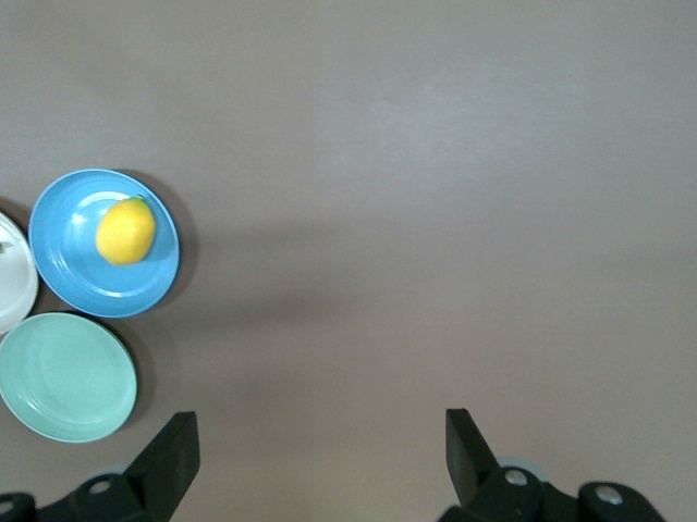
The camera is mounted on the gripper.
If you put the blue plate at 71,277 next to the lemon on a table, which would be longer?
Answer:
blue plate
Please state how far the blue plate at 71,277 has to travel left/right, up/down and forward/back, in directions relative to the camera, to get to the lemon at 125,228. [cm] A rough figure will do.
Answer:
right: 11, up: 6 and back: 6
